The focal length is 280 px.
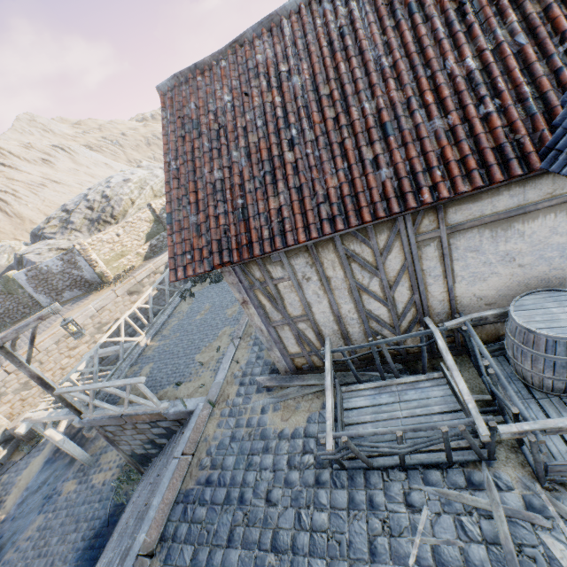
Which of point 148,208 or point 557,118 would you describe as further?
point 148,208

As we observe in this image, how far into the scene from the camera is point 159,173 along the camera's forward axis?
30.7 meters

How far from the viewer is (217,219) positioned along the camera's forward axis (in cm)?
484

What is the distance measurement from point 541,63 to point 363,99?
204 centimetres

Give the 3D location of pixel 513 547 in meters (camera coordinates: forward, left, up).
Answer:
(2.94, -2.38, -2.73)

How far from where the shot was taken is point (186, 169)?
536 cm

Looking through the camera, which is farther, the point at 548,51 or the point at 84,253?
the point at 84,253

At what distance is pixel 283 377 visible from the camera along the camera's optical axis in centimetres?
604

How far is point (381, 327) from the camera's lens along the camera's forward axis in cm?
496

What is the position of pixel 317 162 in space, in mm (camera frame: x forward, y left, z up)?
(4270, -514, 1821)

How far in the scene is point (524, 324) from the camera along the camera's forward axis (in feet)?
11.8

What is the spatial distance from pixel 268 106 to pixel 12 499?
651 inches

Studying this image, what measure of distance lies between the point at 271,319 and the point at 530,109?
4.54 metres

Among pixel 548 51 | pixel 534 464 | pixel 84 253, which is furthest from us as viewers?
pixel 84 253

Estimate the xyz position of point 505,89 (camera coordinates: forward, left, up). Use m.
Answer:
(3.41, -2.67, 2.34)

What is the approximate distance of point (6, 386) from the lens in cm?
1378

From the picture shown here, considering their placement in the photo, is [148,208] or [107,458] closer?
[107,458]

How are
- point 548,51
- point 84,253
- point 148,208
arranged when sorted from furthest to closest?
point 148,208 → point 84,253 → point 548,51

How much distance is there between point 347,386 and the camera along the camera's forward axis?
16.9ft

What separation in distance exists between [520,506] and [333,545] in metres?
2.21

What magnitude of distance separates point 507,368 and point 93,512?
40.3ft

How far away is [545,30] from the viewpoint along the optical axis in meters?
3.39

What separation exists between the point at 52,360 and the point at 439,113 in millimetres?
19358
